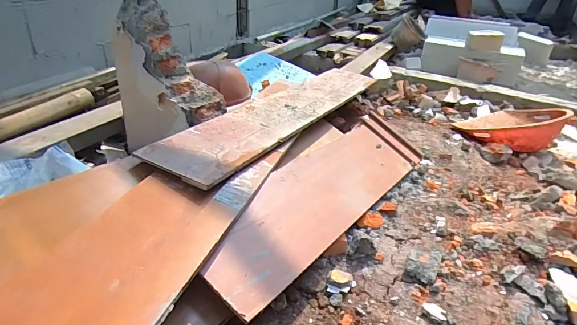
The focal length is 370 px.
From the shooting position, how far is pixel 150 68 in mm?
1298

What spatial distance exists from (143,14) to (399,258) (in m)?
1.113

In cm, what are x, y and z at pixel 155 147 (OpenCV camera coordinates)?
(-35.2, -3.9, 99.2)

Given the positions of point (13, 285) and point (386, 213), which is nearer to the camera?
point (13, 285)

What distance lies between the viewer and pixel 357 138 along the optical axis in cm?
139.2

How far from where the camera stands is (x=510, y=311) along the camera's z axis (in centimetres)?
85.7

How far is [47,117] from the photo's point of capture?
1362mm

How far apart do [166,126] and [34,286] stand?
0.820 metres

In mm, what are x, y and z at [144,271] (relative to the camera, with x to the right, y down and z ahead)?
(-253, 190, 658)

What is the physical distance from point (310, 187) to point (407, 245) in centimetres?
31.0

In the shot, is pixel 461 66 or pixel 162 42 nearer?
pixel 162 42

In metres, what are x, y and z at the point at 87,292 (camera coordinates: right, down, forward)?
(-0.329, 0.213, 0.614)

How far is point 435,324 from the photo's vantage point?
85.3cm

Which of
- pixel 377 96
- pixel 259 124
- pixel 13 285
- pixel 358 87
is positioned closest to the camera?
pixel 13 285

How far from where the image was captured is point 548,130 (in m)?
1.677

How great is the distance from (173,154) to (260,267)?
390mm

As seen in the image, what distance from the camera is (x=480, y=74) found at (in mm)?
2417

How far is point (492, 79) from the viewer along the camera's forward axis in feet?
7.832

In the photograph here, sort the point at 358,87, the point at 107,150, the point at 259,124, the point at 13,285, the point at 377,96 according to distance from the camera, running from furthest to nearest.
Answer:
the point at 377,96 → the point at 358,87 → the point at 107,150 → the point at 259,124 → the point at 13,285

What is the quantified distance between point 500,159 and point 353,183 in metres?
0.801

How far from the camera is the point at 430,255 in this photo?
3.139 ft

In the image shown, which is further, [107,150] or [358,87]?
[358,87]

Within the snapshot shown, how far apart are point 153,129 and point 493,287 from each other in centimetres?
117.6
